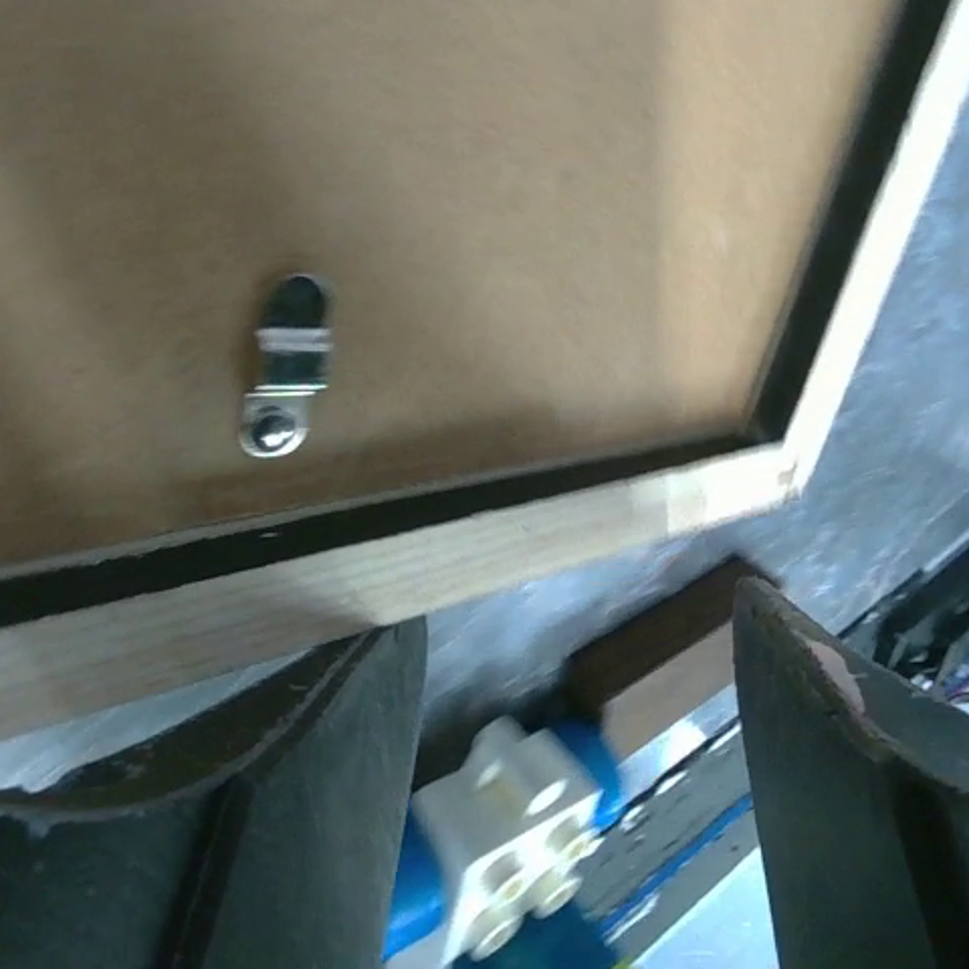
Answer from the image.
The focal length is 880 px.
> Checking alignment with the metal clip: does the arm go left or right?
Left
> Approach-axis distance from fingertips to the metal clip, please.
6 mm
